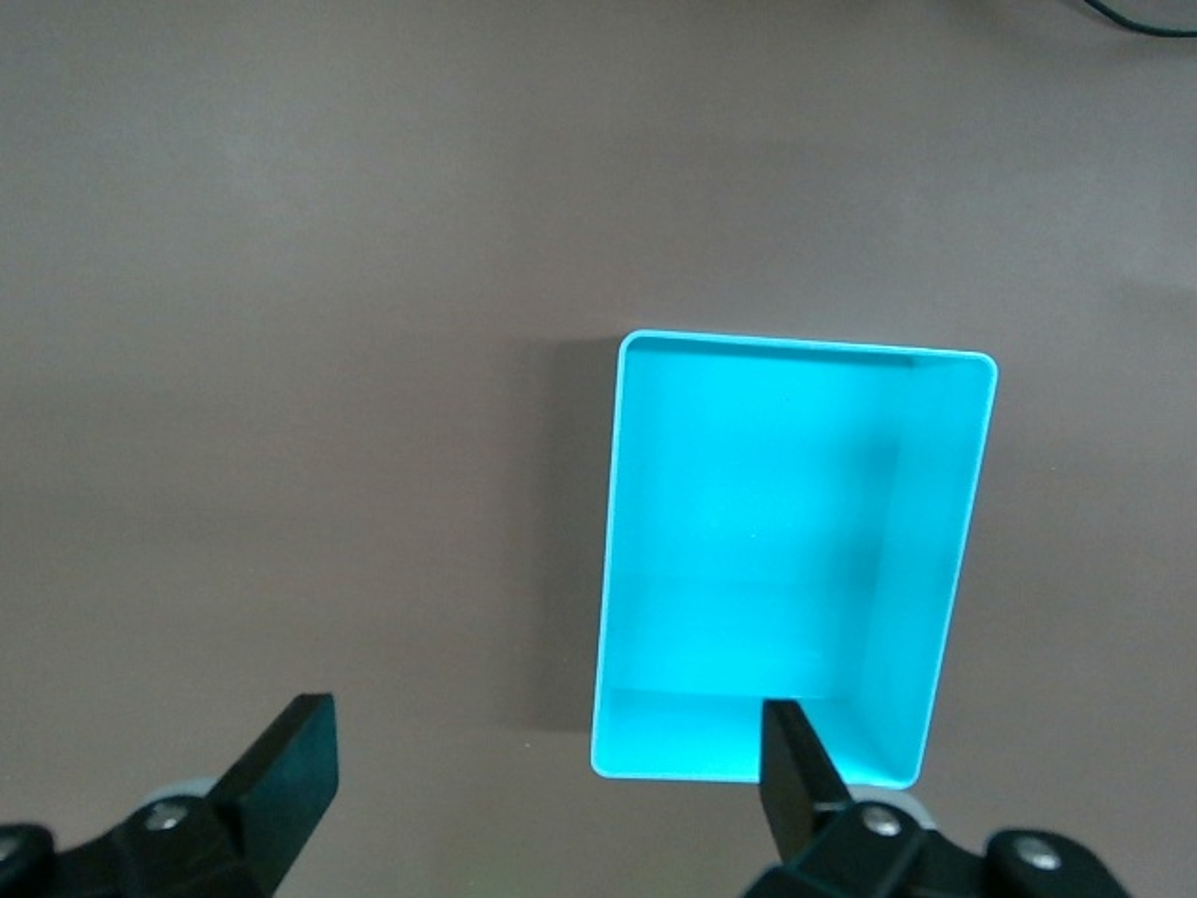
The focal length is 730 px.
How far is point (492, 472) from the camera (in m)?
0.569
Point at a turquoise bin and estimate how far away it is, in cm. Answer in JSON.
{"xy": [795, 476], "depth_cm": 57.2}
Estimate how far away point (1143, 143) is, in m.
0.519
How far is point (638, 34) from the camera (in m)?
0.500
